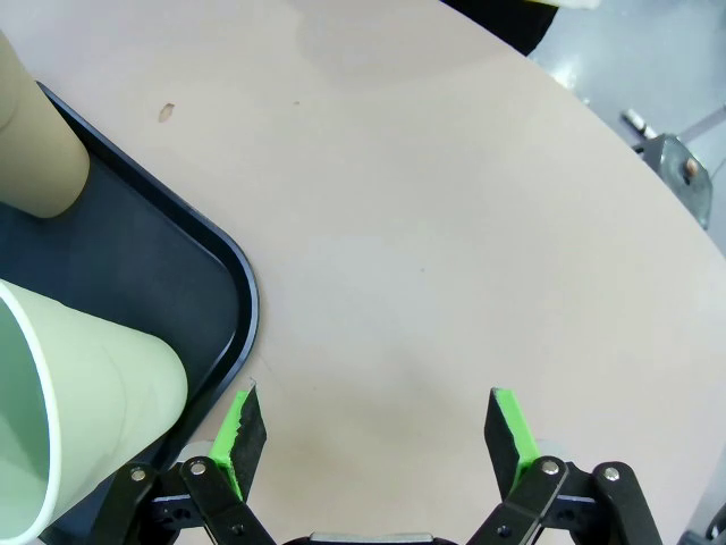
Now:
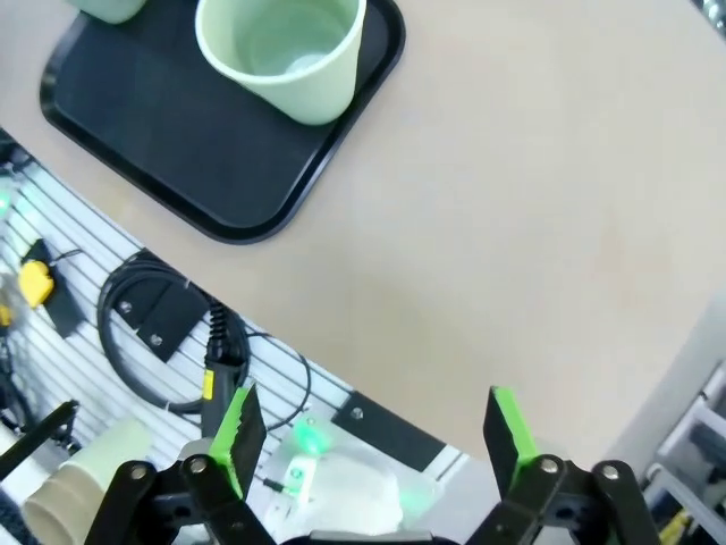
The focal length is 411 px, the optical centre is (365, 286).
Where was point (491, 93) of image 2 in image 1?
[383, 402]
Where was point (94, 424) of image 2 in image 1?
out of view
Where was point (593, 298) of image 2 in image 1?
out of view
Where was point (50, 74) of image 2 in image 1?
out of view
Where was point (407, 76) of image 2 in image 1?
[262, 379]
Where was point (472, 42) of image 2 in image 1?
[361, 322]
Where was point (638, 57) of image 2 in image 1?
[604, 306]
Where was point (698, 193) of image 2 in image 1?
[662, 466]
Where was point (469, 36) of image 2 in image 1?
[357, 313]
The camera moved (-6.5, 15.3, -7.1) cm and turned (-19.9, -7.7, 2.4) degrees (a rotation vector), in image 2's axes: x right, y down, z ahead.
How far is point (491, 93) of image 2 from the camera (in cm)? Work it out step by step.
In image 1: (383, 402)
Lens distortion: too large to triangulate
Estimated depth ≈ 32.3 cm
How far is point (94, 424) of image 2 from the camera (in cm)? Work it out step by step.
In image 1: out of view, so can't triangulate
Estimated depth ≈ 54.5 cm
